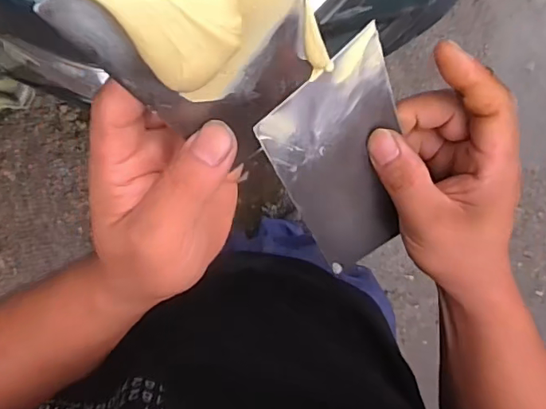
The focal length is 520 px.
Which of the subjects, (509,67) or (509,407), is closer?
(509,407)

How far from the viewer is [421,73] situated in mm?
1316

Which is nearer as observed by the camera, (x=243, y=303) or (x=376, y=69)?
(x=376, y=69)

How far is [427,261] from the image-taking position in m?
0.295

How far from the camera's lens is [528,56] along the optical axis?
4.563 feet

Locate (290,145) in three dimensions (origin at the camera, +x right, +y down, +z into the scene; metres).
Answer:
(0.009, -0.030, 0.263)

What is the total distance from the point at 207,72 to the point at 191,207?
63 mm

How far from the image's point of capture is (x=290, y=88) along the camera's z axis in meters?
0.240

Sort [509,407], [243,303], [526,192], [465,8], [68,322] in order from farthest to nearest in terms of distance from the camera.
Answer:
[526,192], [465,8], [243,303], [509,407], [68,322]

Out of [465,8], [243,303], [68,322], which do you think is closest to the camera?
[68,322]

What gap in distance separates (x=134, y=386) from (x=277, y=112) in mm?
164

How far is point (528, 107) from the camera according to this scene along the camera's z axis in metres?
1.436

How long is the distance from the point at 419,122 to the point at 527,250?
1348mm

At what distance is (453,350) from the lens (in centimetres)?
35.4

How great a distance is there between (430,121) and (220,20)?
6.33 inches

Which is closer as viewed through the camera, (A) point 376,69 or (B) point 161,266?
(B) point 161,266

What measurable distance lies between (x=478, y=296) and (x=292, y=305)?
0.582 ft

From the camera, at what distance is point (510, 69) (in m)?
1.383

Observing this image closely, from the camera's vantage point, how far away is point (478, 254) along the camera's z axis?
0.289 meters

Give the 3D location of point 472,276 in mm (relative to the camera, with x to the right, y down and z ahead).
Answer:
(114, 41, 299)

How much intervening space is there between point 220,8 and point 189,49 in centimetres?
1.6

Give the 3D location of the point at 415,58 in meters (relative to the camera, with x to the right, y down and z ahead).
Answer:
(0.359, -0.369, 1.322)

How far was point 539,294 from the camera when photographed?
4.830 feet
